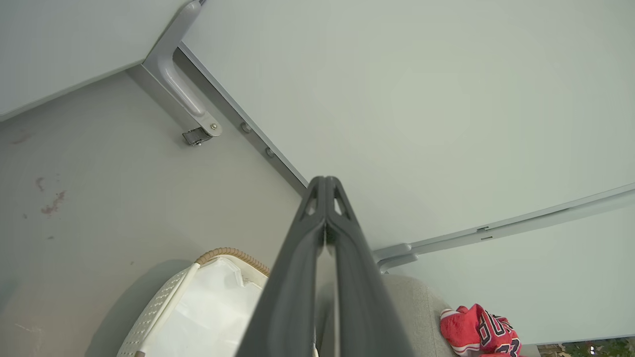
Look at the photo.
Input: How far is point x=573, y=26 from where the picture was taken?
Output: Depth: 0.414 m.
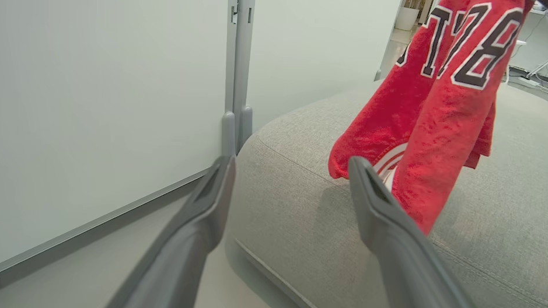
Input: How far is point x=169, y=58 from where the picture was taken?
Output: Depth: 0.588 m.
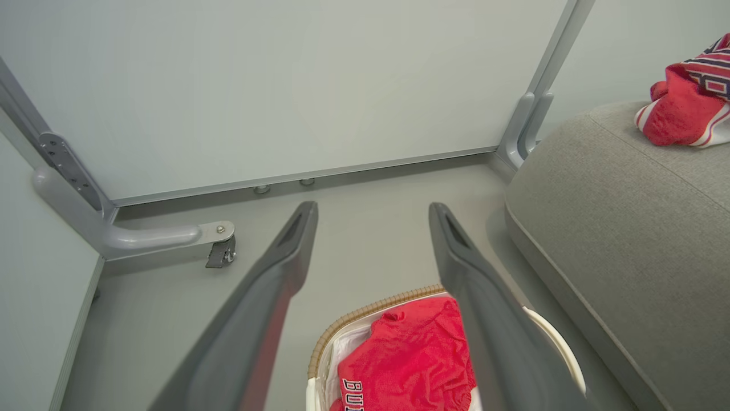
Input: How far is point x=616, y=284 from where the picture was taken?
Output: Depth: 0.372 m.
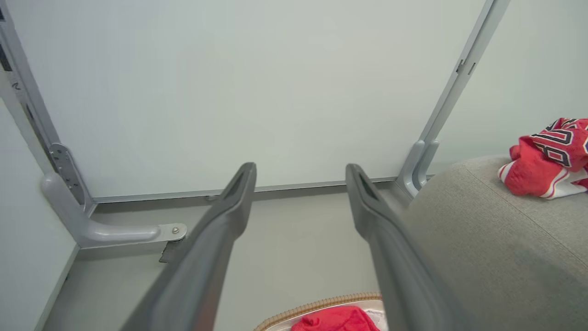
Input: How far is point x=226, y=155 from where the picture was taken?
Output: Depth: 0.575 m.
